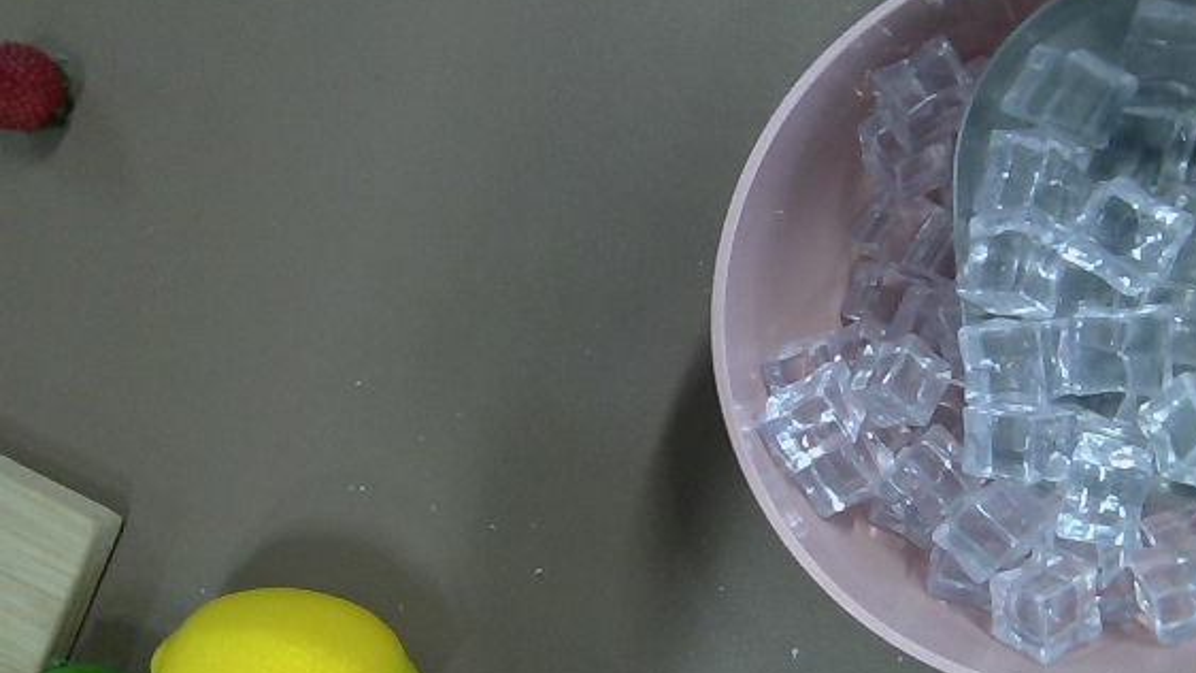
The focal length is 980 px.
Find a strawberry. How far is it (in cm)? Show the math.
Pixel: (35, 88)
Opposite edges: (36, 47), (36, 128)
Size in the image = 128 − 47 = 81 px
Physical size ≈ 3.0 cm
Depth = focal length × physical size ÷ size in the image = 980 × 3.0 ÷ 81 = 36.3 cm
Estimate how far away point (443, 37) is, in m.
0.368
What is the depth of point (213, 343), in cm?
37.6
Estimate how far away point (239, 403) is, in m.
0.375
